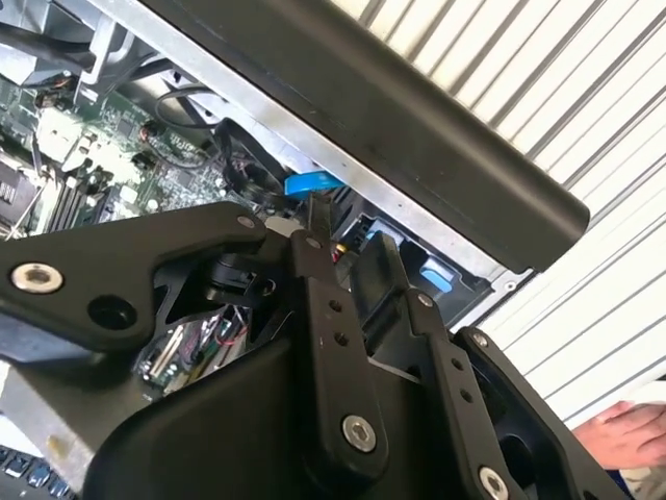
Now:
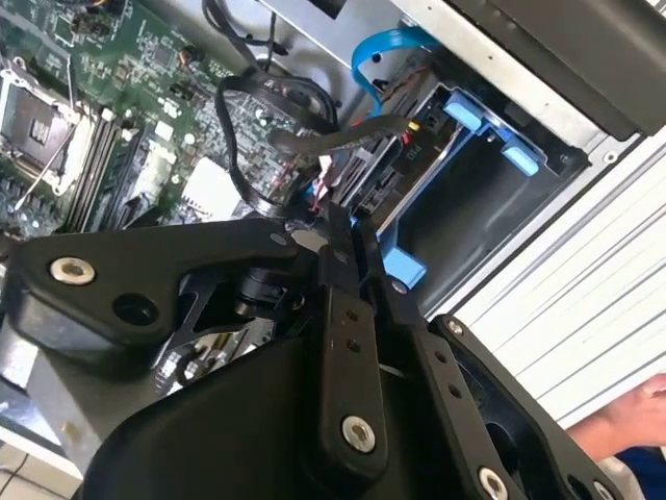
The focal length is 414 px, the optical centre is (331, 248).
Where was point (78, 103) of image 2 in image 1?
[43, 168]
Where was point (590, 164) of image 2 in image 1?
[493, 290]
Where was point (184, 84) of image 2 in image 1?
[146, 154]
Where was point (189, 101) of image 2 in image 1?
[152, 170]
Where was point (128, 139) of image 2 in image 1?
[93, 204]
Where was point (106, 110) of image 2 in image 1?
[71, 178]
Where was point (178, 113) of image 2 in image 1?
[141, 179]
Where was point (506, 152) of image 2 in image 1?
[423, 273]
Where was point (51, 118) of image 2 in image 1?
[17, 180]
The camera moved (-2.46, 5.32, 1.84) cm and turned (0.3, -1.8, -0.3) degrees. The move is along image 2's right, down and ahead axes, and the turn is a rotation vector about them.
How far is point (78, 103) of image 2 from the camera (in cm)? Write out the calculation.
Match in image 1: (43, 168)
Lens distortion: small
Without the rotation = (43, 168) rotated by (-0.3, 1.8, 0.3) degrees = (63, 170)
Disparity in y = 170 - 103 = 67 px
Pixels from centre = 170 - 248 = -78 px
Depth = (focal length * move down - pixels from centre * move ahead) / disparity = (414 * 5.32 - (-78) * 1.84) / 67 = (2202.48 - (-143.52)) / 67 = 2346 / 67 = 35.0 cm
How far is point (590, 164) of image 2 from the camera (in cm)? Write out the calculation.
Match in image 1: (493, 290)
Lens distortion: small
Without the rotation = (493, 290) rotated by (-0.3, 1.8, 0.3) degrees = (508, 294)
Disparity in y = 294 - 164 = 130 px
Pixels from centre = 294 - 248 = 46 px
Depth = (focal length * move down - pixels from centre * move ahead) / disparity = (414 * 5.32 - 46 * 1.84) / 130 = (2202.48 - 84.64) / 130 = 2117.84 / 130 = 16.3 cm
